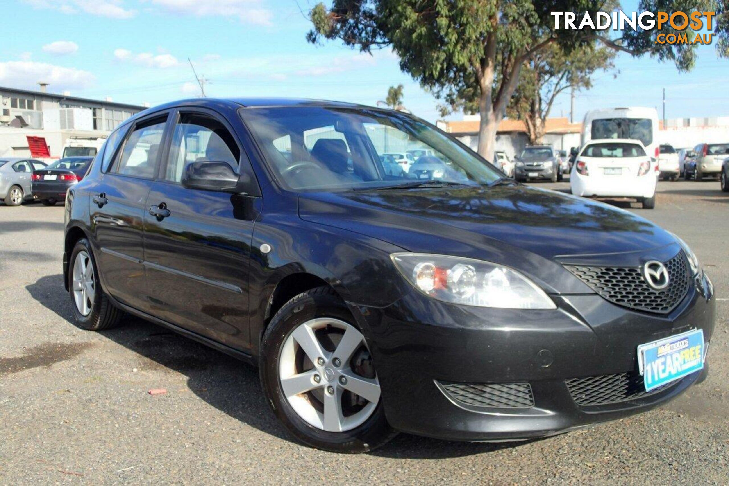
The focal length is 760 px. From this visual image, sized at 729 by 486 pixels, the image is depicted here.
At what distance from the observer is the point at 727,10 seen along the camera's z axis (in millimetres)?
21766

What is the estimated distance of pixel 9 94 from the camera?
6059cm

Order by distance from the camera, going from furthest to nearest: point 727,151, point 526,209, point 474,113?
point 474,113
point 727,151
point 526,209

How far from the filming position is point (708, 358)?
479 centimetres

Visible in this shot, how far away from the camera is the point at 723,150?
3234 cm

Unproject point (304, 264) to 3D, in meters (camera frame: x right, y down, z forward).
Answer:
(-0.27, 0.10, 3.41)

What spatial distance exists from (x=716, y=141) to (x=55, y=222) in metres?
60.2

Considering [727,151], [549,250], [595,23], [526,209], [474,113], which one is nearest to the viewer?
[549,250]

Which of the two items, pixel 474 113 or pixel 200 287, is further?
pixel 474 113

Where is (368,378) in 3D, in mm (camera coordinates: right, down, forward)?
(15, 577, 3240)

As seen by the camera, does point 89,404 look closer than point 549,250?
No

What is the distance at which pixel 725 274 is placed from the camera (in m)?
7.70

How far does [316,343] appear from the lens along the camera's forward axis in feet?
11.1

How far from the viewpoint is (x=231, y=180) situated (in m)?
3.90

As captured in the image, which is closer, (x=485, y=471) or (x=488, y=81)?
(x=485, y=471)

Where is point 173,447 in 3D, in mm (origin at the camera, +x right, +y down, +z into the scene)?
(-876, 941, 3494)

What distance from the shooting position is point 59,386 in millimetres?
4434

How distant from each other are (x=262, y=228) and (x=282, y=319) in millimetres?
497

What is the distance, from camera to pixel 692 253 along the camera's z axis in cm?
372

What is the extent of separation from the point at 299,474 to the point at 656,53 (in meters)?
22.3

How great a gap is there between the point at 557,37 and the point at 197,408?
2112 centimetres

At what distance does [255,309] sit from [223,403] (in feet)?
2.33

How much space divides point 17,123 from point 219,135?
52205 mm
